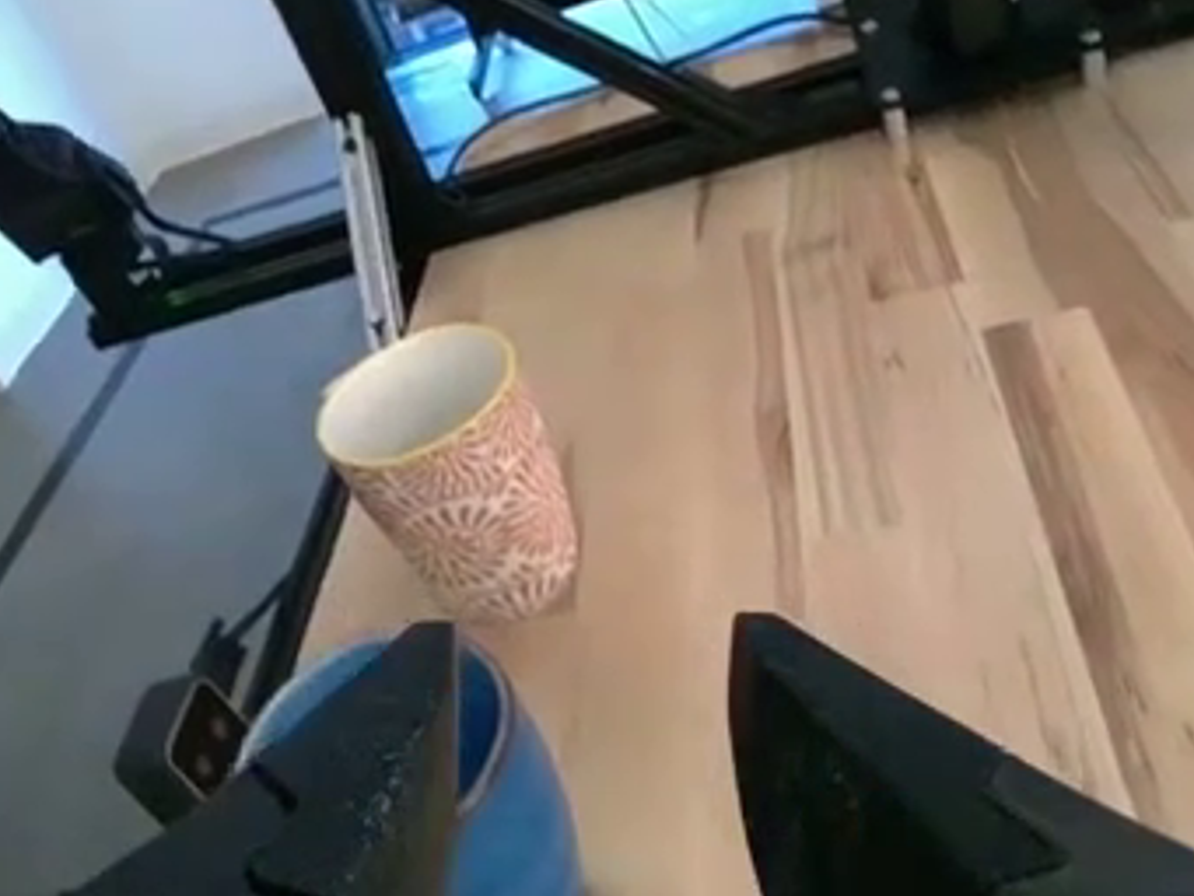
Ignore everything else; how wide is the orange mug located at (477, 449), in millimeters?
Approximately 76 millimeters.
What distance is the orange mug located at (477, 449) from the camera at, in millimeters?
It's 422 millimeters away.
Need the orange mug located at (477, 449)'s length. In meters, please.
0.124 meters or so.
